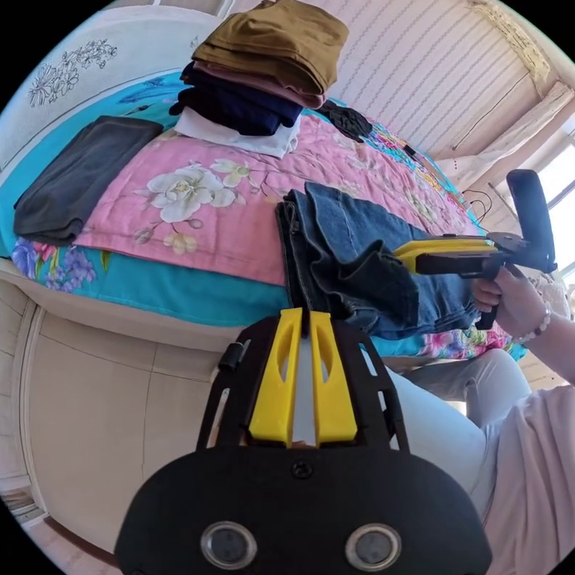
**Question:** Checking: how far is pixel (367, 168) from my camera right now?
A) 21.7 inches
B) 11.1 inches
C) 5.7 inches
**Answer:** A)

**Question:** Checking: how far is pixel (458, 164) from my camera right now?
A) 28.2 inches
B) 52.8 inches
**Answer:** B)

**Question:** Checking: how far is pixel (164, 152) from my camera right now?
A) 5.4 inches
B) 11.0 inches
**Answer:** B)

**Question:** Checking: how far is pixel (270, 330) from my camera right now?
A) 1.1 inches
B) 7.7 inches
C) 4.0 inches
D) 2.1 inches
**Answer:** C)

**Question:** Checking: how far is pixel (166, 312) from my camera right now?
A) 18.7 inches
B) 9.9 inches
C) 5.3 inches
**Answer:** B)

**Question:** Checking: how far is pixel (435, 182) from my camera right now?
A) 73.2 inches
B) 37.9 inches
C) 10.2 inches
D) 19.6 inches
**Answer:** B)

